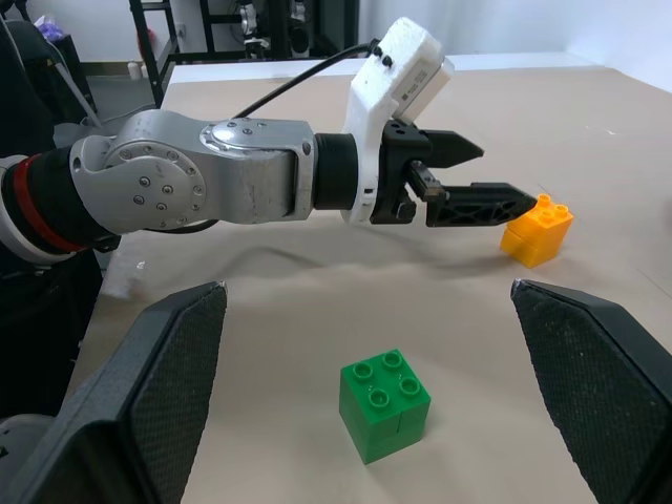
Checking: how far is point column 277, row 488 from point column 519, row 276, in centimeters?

21.7

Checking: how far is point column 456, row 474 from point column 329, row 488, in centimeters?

6.0

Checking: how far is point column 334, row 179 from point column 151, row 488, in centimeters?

20.0

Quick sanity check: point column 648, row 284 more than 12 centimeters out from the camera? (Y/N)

Y

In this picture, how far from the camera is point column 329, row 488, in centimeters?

18.7

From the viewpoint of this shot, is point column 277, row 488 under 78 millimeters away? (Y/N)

N

